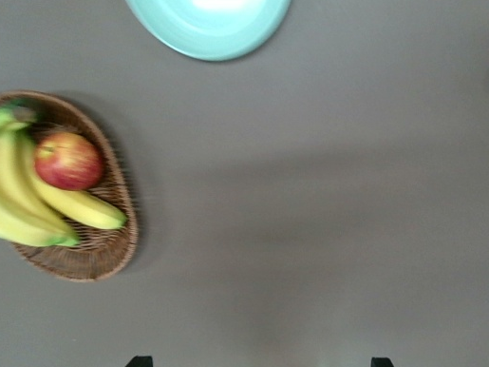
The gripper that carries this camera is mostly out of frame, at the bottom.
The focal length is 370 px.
* **gripper lateral delta to the pale mint-green plate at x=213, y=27:** left: 8.0 cm
* **the pale mint-green plate up/down offset (gripper frame):** up: 27.9 cm
* **axial distance tip to the pale mint-green plate:** 30.8 cm
